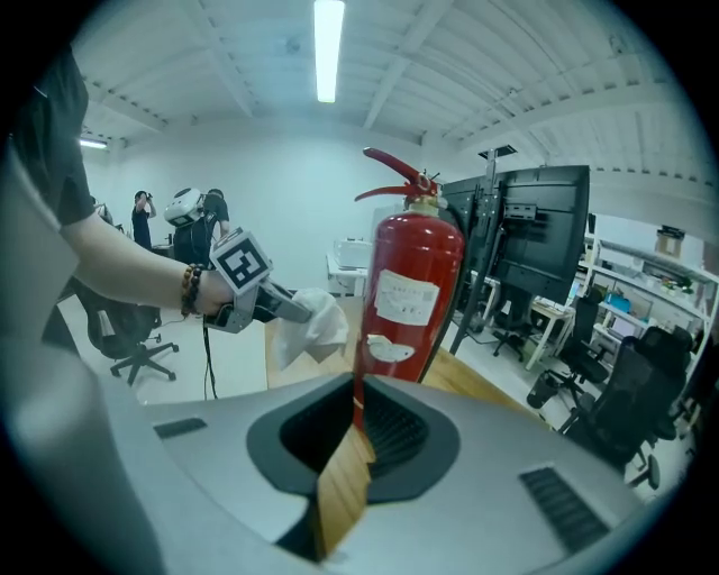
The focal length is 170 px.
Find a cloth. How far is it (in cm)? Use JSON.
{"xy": [315, 327], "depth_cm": 30.8}
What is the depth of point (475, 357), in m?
1.648
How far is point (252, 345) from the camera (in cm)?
143.4
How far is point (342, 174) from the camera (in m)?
2.097
